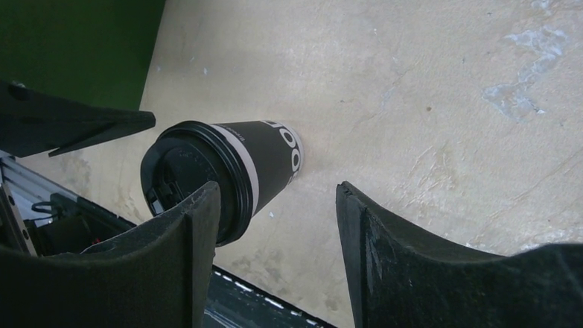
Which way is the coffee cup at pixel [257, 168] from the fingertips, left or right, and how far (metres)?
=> 0.014 metres left
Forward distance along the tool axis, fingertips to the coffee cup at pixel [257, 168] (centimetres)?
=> 4.6 centimetres
